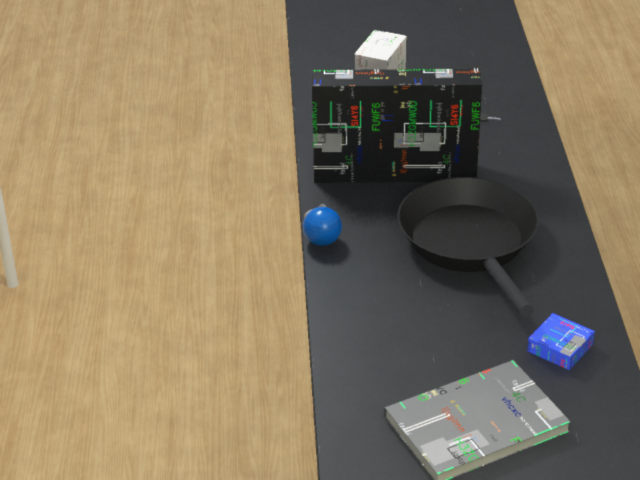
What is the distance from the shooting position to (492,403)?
6.998ft

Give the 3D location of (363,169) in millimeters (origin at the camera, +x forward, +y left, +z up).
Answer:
(2614, -79, 128)

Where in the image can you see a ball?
(322, 226)

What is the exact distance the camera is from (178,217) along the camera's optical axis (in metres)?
3.922

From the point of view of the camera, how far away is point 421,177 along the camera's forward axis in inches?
103.29

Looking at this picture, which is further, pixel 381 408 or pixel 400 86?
pixel 400 86

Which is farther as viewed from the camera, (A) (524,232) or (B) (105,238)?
(B) (105,238)

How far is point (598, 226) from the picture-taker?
385.7 cm

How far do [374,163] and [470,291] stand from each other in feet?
1.160

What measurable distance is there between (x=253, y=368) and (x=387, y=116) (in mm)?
1062

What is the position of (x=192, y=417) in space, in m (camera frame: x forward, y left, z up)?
(3.298, 0.291, -0.405)

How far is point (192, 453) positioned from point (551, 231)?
1.096 metres

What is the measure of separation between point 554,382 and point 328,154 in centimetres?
64.2

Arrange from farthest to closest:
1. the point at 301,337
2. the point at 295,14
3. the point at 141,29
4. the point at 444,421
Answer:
the point at 141,29
the point at 301,337
the point at 295,14
the point at 444,421

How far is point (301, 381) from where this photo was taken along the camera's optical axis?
3389mm

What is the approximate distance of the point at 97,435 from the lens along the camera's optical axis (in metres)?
3.257

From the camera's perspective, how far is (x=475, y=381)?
2.172m

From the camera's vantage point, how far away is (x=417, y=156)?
2596 millimetres
